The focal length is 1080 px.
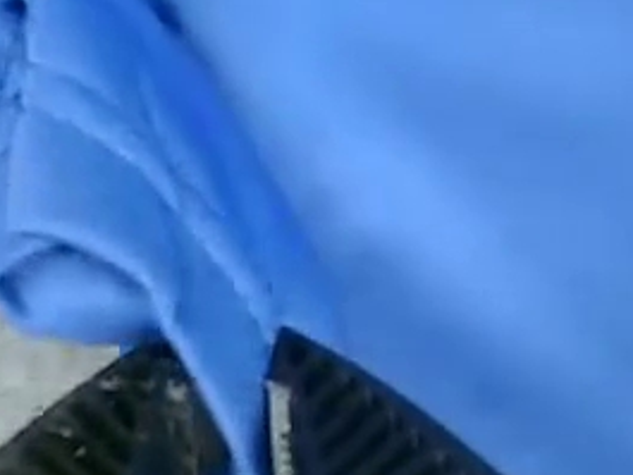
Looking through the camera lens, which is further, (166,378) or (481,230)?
(481,230)

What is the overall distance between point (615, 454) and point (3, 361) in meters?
0.103

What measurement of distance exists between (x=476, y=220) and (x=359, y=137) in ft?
0.072

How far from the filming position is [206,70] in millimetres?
150

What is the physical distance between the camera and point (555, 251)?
16.2 cm

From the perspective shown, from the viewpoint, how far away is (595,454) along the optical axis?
0.177 metres

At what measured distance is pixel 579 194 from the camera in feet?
0.520

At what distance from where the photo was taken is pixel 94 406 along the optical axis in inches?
4.55

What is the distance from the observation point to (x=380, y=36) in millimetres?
147

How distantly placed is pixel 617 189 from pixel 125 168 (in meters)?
0.072

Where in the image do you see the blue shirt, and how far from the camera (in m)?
(548, 10), 0.146 m

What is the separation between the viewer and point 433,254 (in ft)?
0.528

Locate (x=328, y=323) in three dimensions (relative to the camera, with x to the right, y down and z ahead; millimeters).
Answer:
(2, 13, 159)

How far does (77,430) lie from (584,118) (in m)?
0.083

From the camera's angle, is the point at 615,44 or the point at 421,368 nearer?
the point at 615,44

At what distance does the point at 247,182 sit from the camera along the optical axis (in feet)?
0.494

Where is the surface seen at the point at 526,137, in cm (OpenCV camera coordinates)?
(3.0, -1.4, 15.4)
